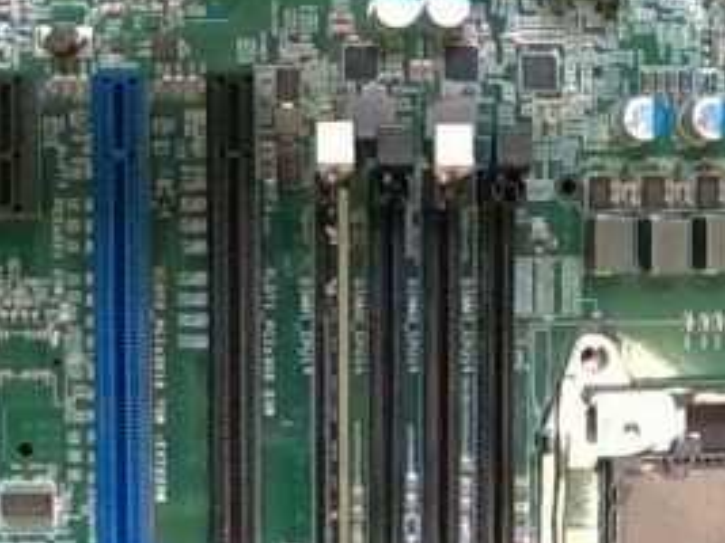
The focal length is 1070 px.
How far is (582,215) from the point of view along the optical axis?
0.207 m

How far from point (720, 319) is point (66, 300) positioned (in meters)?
0.125

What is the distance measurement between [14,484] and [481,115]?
11.3 centimetres

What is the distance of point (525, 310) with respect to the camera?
0.207m

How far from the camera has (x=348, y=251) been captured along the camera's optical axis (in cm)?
20.1

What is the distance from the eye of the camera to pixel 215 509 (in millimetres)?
200

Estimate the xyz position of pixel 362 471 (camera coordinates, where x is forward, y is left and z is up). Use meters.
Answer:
(0.204, 0.000, -0.038)

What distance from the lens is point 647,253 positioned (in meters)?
0.203

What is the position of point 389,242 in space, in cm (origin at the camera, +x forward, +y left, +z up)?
(20.2, -0.5, 0.5)

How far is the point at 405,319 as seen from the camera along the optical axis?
0.203 m

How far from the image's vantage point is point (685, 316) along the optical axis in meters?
0.209

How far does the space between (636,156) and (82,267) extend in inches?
4.23

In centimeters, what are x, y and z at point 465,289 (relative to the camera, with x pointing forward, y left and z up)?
(20.4, -1.9, -0.3)

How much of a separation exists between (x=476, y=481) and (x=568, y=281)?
0.138ft

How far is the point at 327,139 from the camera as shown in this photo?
0.606ft

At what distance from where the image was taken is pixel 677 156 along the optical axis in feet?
0.681

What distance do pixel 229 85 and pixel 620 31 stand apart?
0.247 feet

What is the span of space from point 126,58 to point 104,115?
1.4 centimetres
